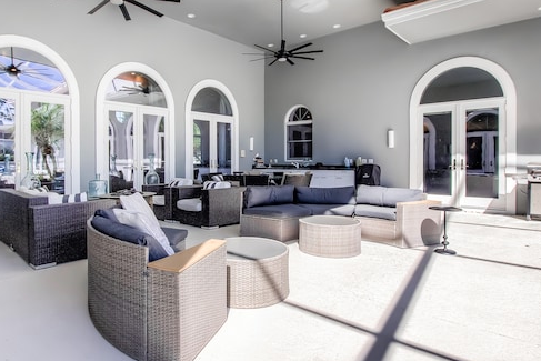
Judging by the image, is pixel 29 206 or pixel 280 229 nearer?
pixel 29 206

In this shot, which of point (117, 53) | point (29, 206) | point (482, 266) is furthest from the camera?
point (117, 53)

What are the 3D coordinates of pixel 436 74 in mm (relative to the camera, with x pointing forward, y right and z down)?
(7443, 3490, -2267)

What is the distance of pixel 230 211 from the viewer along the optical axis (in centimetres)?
525

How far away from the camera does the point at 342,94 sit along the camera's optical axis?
865 centimetres

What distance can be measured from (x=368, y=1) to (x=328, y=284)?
6.24 metres

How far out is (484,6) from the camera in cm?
573

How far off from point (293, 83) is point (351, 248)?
21.8ft

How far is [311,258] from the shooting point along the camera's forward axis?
372 cm

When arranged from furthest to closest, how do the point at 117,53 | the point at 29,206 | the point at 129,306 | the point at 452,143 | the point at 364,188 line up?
the point at 452,143 > the point at 117,53 > the point at 364,188 > the point at 29,206 > the point at 129,306

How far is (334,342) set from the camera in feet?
6.82

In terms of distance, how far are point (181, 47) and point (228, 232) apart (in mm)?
4909

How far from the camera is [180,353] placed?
166 centimetres

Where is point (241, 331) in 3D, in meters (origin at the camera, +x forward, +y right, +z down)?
(2.12, -0.19, 0.94)

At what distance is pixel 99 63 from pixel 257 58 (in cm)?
499

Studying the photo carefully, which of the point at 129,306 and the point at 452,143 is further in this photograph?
the point at 452,143

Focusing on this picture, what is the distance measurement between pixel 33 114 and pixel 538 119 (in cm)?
897

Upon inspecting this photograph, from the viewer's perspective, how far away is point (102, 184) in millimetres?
4308

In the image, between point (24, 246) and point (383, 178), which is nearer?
point (24, 246)

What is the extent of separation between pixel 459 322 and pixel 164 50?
7.08m

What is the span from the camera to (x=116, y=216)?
2161 mm

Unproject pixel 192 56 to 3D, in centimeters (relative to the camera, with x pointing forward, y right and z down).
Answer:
(782, -190, -302)

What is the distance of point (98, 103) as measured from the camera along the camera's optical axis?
600 cm
